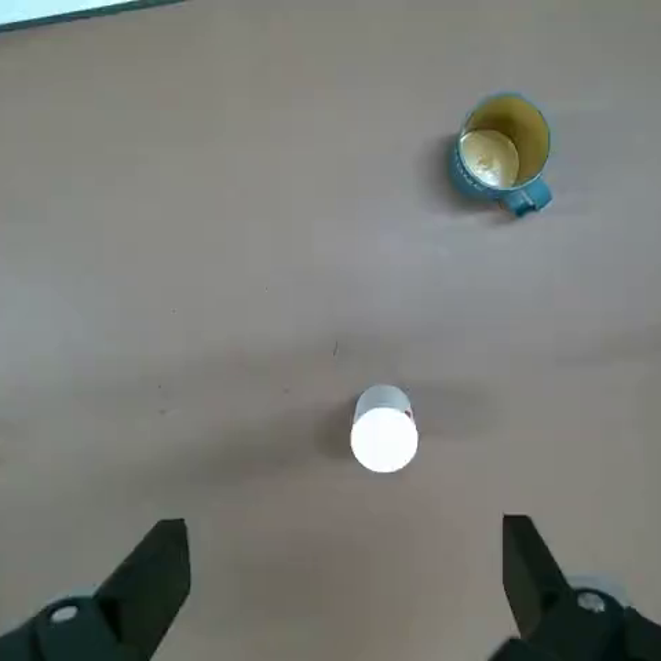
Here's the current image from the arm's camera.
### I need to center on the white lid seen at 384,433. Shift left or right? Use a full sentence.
From the hand's current position, the white lid seen at 384,433 is to the right.

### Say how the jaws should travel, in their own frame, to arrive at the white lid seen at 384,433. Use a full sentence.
Shift 12 millimetres to the right, 60 millimetres down and 278 millimetres forward.

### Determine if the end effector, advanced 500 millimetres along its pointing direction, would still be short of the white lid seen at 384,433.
no

